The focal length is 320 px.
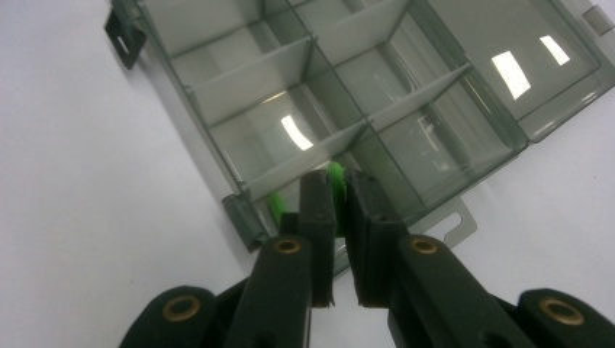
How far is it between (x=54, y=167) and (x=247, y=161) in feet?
0.316

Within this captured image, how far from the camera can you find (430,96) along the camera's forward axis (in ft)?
0.555

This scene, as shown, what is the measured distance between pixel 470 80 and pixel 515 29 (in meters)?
0.092

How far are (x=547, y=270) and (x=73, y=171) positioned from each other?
0.262m

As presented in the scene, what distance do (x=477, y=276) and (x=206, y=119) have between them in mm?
168

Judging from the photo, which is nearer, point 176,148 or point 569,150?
point 176,148

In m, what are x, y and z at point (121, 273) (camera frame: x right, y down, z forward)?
(-0.089, 0.048, 0.150)

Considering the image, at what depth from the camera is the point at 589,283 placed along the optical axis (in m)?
0.180

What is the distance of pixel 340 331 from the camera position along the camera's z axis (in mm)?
156

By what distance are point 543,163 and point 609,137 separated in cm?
5.3

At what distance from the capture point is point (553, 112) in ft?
0.636

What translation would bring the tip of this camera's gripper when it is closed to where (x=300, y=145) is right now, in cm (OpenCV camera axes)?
(-1.2, -2.2, 6.4)

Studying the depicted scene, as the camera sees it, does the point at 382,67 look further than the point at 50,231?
Yes

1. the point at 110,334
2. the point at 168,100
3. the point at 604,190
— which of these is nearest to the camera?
the point at 110,334

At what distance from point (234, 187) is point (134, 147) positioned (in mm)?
68

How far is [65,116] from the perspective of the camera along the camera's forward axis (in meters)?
0.165

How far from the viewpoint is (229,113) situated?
17.0cm

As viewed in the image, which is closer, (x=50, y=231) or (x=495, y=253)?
(x=50, y=231)

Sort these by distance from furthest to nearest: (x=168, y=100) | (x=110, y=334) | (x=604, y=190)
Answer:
(x=604, y=190), (x=168, y=100), (x=110, y=334)

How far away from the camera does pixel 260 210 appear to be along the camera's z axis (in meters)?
0.163

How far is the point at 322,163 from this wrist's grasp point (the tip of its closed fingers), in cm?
6.4

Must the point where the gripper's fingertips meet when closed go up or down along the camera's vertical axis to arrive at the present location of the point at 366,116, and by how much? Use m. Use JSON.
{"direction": "up", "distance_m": 0.032}

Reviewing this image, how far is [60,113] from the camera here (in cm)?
16.5

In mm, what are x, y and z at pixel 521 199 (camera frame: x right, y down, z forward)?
(127, 15, 186)

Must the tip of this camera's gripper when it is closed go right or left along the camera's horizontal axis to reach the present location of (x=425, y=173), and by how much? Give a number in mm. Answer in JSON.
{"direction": "right", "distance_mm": 59}

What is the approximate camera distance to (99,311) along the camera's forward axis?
5.72 inches

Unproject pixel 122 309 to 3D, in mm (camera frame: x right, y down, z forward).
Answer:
(-86, 64, 147)
